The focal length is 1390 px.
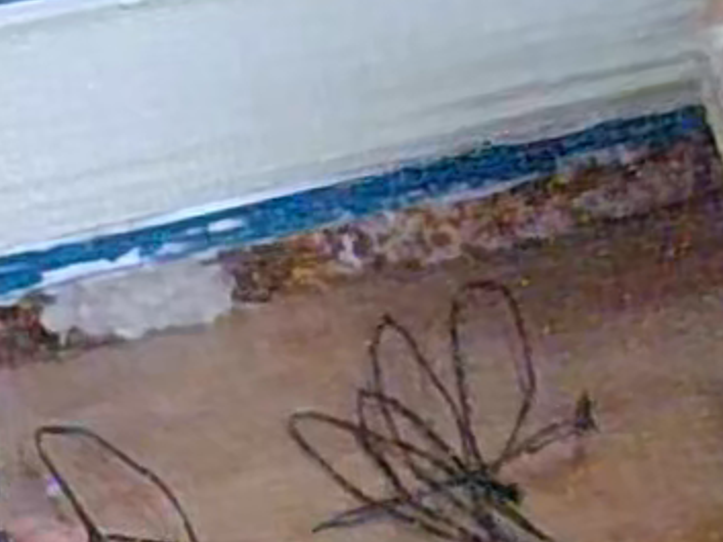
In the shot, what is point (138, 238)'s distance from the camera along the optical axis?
19.75 inches

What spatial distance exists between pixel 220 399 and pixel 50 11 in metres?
0.20

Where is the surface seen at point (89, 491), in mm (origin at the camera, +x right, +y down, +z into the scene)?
(-99, 80, 495)

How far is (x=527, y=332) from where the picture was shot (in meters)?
0.57

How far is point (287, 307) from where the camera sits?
571mm

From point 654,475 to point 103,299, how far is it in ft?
0.71

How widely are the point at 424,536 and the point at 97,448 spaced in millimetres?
126

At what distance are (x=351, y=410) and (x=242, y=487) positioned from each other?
0.178ft

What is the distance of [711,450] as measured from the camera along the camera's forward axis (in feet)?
1.70

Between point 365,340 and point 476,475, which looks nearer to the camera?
point 476,475

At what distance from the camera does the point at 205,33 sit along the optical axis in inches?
24.40

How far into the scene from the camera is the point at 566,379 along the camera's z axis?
54.7 cm

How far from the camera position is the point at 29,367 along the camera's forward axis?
20.97 inches

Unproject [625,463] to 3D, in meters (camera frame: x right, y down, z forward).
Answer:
(0.097, 0.071, 0.514)

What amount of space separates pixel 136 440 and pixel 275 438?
5.2 centimetres

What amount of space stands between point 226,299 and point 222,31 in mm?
137

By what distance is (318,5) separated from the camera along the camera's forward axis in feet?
2.02

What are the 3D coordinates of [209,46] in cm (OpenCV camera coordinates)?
(-6.8, -10.1, 62.2)

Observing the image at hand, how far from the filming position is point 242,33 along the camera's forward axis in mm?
620

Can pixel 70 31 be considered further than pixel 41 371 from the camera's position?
Yes

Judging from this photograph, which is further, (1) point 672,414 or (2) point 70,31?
(2) point 70,31
